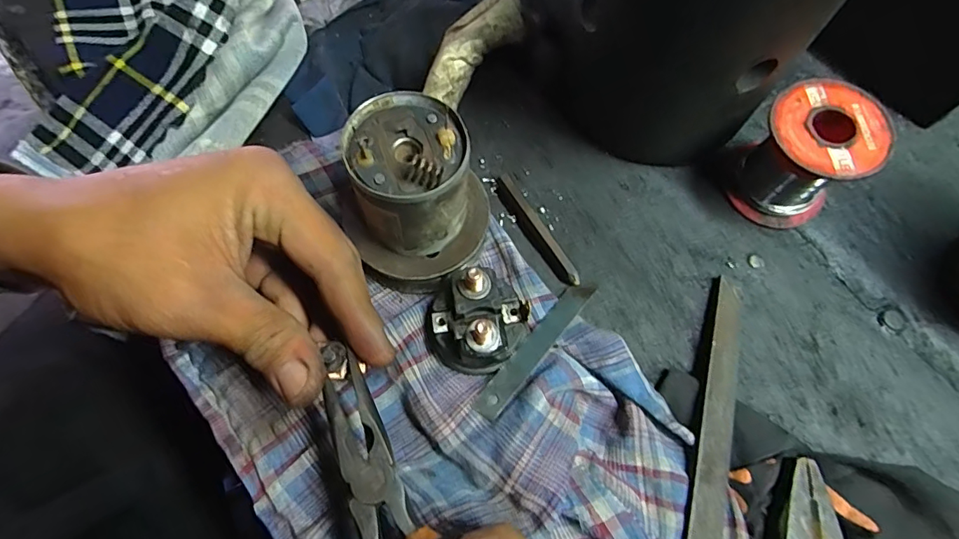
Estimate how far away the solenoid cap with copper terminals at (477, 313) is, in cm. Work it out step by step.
Edges: (509, 285), (443, 364)
Actual span ≈ 4.7 cm
Apparent span = √((509 - 443)² + (364 - 285)²) = 103 px
Focal length ≈ 490 px
Depth = focal length · actual span / apparent span = 490 · 4.7 / 103 = 22.4 cm
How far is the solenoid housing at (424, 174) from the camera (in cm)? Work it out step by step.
Edges: (414, 91), (414, 282)
Actual span ≈ 8.7 cm
Apparent span = 282 - 91 = 191 px
Depth = focal length · actual span / apparent span = 490 · 8.7 / 191 = 22.3 cm
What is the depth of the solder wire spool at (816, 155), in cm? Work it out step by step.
Edges: (731, 204), (878, 101)
Actual span ≈ 9.1 cm
Apparent span = √((878 - 731)² + (204 - 101)²) = 179 px
Depth = focal length · actual span / apparent span = 490 · 9.1 / 179 = 24.9 cm
